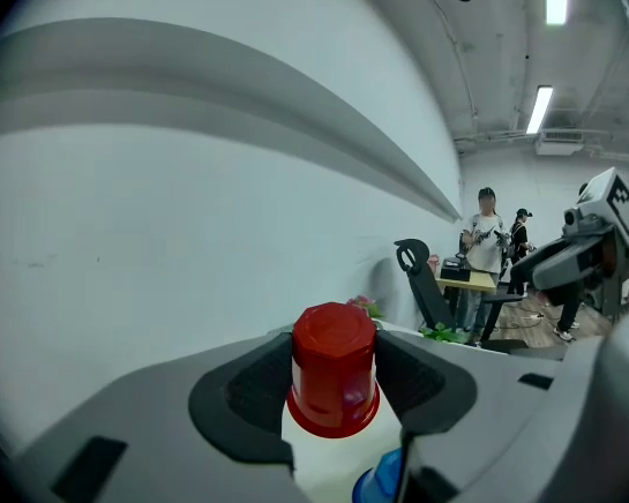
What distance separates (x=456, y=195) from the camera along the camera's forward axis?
2.31 metres

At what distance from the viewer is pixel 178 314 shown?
342 millimetres

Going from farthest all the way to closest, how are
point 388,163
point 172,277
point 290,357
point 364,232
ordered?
point 388,163 > point 364,232 > point 172,277 > point 290,357

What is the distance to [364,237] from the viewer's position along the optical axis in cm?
78.4

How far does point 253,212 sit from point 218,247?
12.5cm

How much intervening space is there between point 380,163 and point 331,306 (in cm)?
95.8

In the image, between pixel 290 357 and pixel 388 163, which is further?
pixel 388 163

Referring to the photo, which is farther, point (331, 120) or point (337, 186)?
point (337, 186)

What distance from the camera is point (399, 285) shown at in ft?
3.66

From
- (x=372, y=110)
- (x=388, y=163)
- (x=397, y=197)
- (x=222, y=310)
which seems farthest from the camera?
(x=397, y=197)

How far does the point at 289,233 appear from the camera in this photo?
0.53 m

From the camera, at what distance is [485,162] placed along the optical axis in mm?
2714

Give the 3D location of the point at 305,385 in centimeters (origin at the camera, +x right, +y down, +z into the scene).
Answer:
(-0.6, 7.3, 8.2)

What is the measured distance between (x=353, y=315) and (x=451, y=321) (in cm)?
102.9

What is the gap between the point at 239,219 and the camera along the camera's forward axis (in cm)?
42.7

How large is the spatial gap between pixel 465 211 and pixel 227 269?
4.90 meters

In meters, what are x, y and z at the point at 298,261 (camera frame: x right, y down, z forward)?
(-0.052, 0.031, 0.554)

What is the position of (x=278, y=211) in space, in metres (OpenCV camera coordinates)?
(-0.104, -0.115, 0.496)

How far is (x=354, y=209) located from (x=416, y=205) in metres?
0.86

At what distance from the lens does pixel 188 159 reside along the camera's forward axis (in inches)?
13.01

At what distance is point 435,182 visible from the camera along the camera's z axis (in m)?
1.14

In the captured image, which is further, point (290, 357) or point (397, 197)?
point (397, 197)

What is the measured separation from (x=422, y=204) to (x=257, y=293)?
5.161 ft
